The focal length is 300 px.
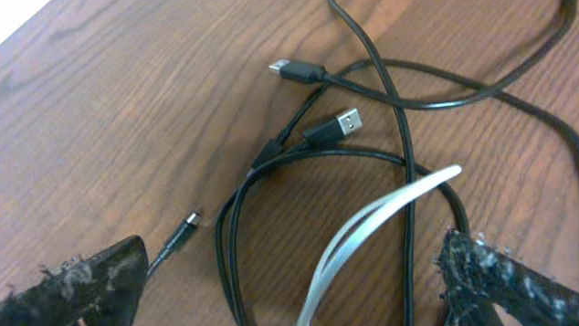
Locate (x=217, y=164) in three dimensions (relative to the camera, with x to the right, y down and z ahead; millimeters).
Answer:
(-47, 1, 193)

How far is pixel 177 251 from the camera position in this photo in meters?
0.178

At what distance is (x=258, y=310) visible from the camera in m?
0.152

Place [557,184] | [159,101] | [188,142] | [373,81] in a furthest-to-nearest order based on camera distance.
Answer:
[159,101], [188,142], [373,81], [557,184]

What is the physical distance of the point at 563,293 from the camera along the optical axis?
0.060 m

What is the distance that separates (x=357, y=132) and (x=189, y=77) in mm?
141

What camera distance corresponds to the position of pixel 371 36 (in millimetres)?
201

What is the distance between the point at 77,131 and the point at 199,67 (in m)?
0.117

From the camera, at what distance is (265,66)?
21.6 centimetres

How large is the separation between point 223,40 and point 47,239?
0.643ft

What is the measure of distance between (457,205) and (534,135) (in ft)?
0.181

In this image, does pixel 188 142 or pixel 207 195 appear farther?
pixel 188 142

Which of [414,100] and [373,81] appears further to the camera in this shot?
[373,81]

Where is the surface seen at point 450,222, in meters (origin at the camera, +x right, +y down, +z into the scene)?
(0.079, 0.029, 0.145)

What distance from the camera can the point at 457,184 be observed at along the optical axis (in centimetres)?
15.1

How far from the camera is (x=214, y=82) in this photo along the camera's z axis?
8.78 inches

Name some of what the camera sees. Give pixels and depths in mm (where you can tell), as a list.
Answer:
- white cable (382,222)
- black cable (271,163)
- small plug (188,222): 178 mm

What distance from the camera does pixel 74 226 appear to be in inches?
8.09
